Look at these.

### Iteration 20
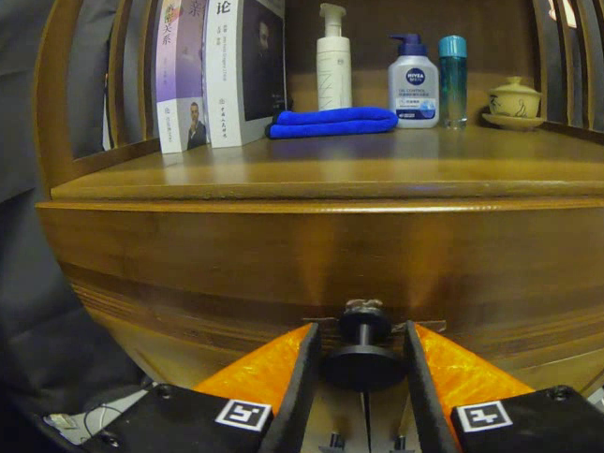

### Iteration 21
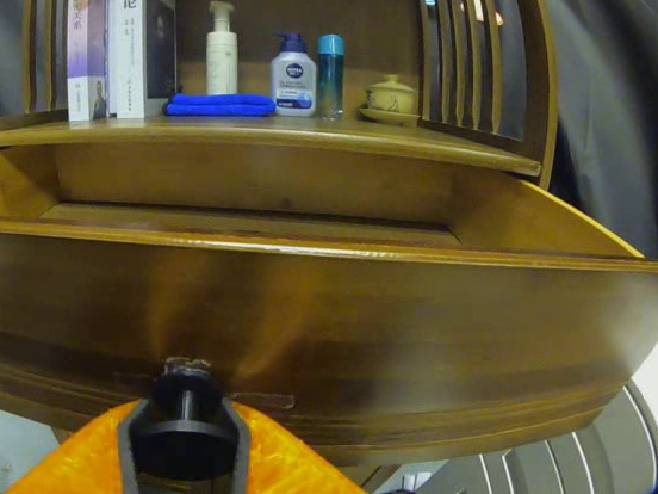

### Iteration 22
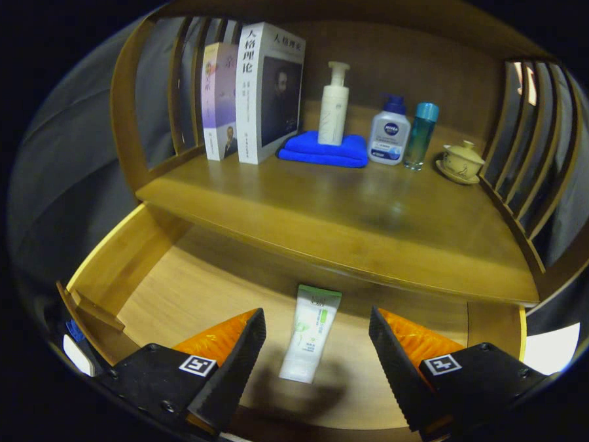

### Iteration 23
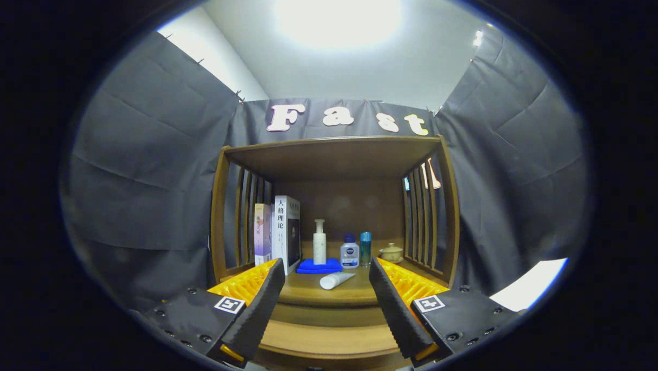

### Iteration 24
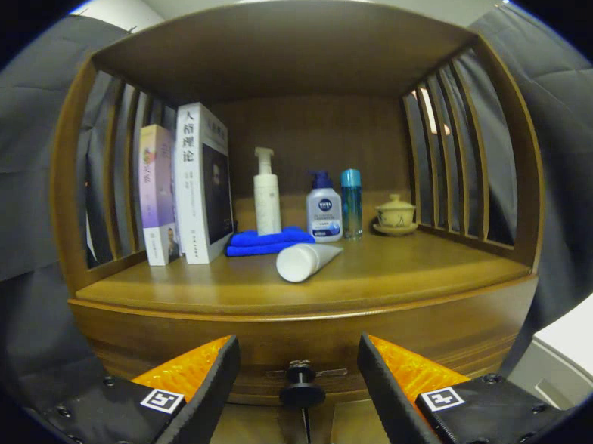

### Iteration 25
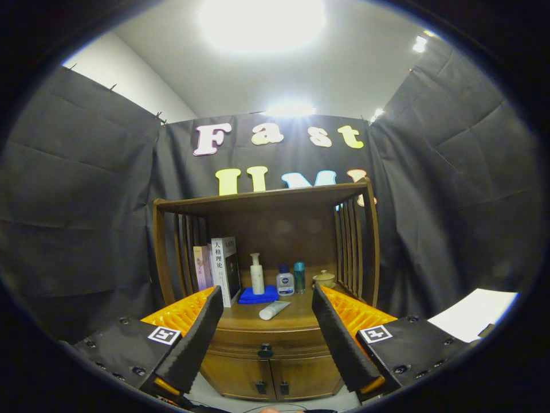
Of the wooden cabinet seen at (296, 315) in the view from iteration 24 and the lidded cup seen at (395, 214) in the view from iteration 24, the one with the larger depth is the lidded cup.
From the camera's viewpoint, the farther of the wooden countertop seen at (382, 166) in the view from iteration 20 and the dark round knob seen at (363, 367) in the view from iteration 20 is the wooden countertop.
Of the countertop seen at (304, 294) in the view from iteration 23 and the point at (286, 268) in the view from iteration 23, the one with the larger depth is the point at (286, 268) in the view from iteration 23.
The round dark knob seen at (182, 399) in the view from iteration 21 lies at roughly 11.5 cm from the camera.
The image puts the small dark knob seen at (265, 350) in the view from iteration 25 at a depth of 34.1 cm.
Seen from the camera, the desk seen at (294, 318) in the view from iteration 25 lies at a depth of 41.2 cm.
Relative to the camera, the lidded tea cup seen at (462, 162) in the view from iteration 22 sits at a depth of 25.7 cm.
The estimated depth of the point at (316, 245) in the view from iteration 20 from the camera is 13.3 cm.
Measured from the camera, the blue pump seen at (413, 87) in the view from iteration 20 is 29.8 cm away.
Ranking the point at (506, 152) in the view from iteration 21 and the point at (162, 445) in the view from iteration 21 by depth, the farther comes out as the point at (506, 152) in the view from iteration 21.
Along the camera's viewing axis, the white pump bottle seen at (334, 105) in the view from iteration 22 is 28.9 cm out.
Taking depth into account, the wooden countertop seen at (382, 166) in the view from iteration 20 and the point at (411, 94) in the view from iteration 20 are 21.9 cm apart.
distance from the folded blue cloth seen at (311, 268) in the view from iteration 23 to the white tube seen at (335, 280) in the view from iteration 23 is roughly 14.3 cm
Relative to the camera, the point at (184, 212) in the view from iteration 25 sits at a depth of 55.5 cm.
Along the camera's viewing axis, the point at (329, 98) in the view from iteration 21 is 51.2 cm out.
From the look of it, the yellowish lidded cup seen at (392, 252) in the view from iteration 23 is 50.3 cm from the camera.
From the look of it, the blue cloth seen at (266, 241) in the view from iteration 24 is 36.4 cm from the camera.
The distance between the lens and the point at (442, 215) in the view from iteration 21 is 45.9 cm.
